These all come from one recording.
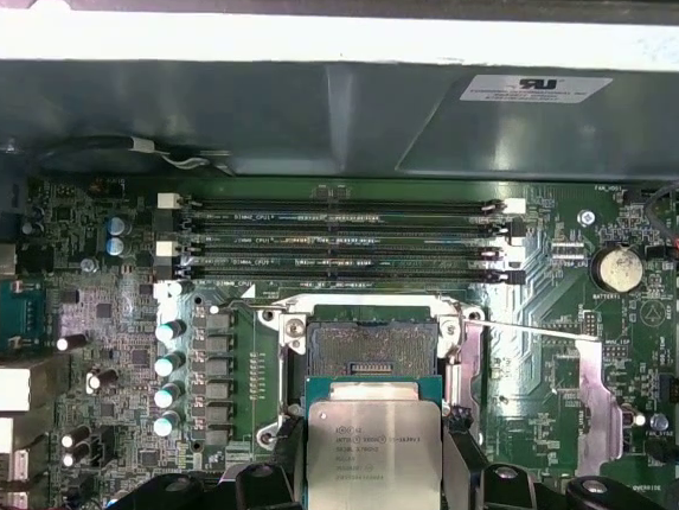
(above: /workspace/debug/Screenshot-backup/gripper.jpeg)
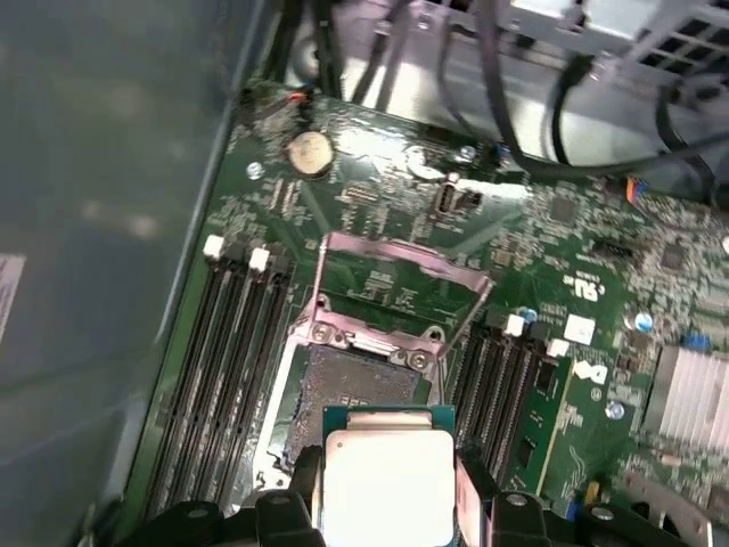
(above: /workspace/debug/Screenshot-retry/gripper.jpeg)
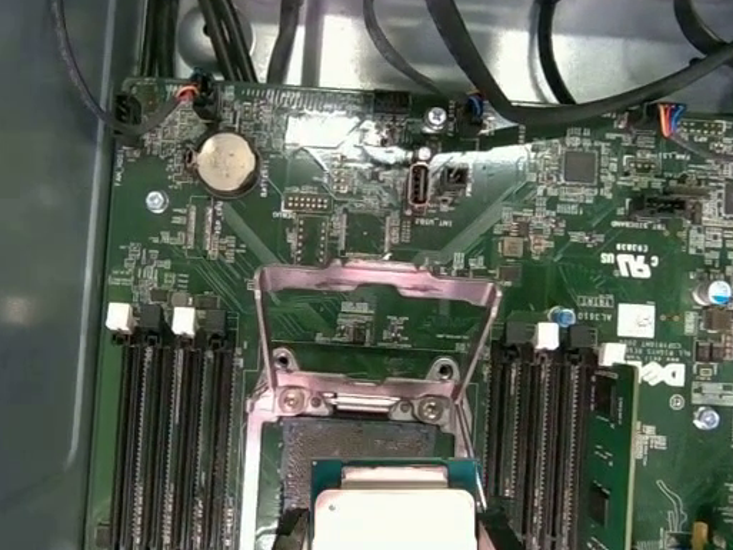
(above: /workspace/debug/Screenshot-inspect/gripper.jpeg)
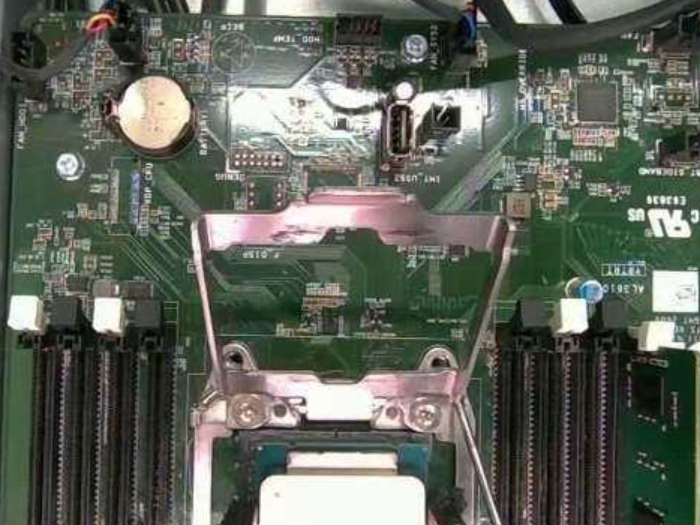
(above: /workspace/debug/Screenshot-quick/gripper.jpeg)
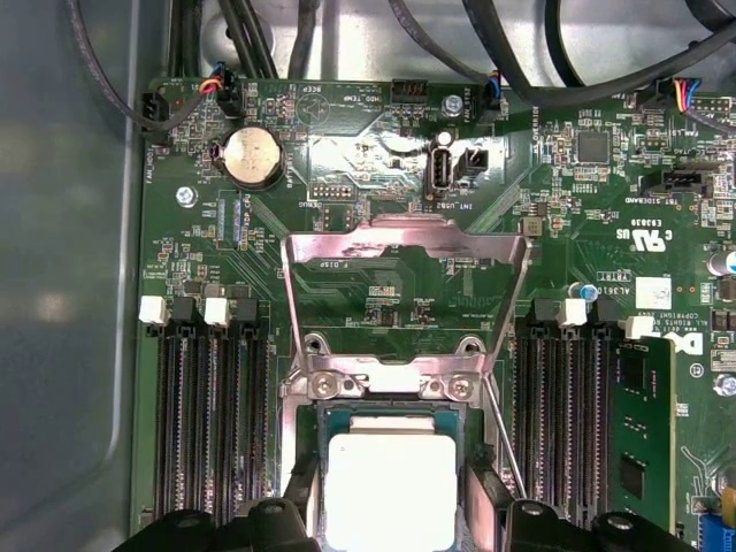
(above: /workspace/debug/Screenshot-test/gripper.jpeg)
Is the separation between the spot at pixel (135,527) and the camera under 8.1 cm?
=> no
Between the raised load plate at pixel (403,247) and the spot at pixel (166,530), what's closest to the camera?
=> the spot at pixel (166,530)
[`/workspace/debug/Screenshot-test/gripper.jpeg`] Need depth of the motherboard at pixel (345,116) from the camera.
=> roughly 16.6 cm
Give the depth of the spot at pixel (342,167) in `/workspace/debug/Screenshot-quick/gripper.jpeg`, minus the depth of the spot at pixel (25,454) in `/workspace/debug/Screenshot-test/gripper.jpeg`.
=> 5.5 cm
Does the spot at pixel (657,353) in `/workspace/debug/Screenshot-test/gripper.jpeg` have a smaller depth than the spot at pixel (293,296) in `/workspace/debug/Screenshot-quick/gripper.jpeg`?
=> yes
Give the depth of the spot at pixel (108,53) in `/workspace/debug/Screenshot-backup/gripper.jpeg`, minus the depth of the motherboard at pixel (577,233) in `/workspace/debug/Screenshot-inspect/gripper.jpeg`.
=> -13.4 cm
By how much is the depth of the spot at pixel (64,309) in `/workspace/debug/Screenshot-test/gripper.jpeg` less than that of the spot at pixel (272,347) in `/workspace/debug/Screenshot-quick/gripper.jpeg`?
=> 3.6 cm
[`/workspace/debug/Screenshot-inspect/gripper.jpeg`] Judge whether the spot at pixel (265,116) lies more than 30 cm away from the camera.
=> no
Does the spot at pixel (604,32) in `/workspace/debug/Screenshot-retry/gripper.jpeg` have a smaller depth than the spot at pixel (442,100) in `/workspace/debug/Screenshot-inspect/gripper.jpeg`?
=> yes
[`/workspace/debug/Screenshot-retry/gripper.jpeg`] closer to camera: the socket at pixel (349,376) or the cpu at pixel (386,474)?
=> the cpu
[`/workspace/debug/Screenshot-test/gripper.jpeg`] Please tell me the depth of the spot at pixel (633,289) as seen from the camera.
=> roughly 16.5 cm
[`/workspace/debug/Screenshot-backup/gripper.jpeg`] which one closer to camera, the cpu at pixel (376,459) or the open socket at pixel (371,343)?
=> the cpu
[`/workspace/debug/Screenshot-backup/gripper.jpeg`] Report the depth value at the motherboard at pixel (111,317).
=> roughly 21.6 cm
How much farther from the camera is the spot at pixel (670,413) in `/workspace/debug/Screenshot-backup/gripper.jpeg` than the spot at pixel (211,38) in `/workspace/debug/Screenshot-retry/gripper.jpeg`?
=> 4.5 cm
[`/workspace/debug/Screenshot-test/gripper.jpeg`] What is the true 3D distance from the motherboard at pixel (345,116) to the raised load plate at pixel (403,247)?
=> roughly 5.2 cm
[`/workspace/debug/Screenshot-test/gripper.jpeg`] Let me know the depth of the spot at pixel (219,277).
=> roughly 16.3 cm
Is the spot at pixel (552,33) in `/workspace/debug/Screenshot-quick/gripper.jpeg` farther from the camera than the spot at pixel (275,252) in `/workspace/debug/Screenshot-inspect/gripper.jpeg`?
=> no
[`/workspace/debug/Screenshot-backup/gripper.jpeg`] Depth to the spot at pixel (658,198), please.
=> roughly 19.8 cm
